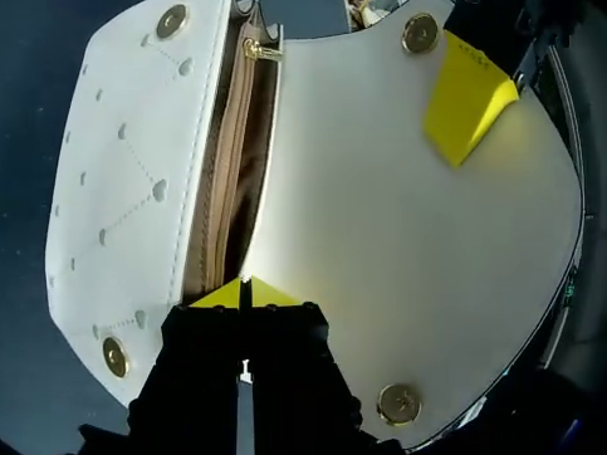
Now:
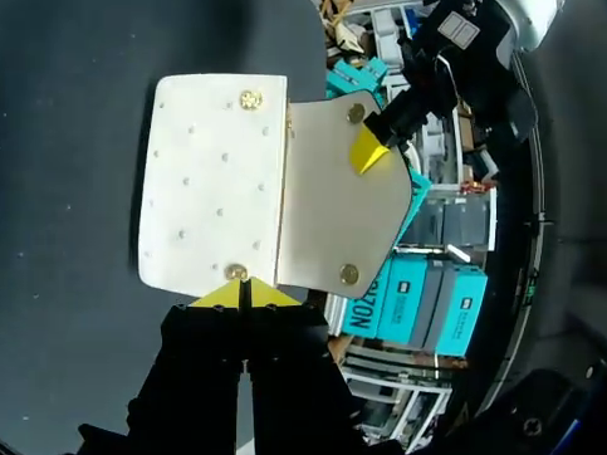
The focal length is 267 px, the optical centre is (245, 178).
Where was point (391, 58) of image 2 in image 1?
hidden
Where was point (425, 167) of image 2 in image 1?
hidden
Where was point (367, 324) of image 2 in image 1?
hidden
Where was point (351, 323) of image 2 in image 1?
hidden
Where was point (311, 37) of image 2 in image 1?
out of view
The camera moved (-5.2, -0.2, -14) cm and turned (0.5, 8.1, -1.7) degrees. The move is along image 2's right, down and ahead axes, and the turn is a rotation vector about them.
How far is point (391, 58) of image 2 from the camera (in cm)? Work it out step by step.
Same point in image 1: hidden, so can't triangulate
Depth ≈ 257.7 cm
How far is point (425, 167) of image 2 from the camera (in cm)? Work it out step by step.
Same point in image 1: hidden, so can't triangulate
Depth ≈ 221.8 cm
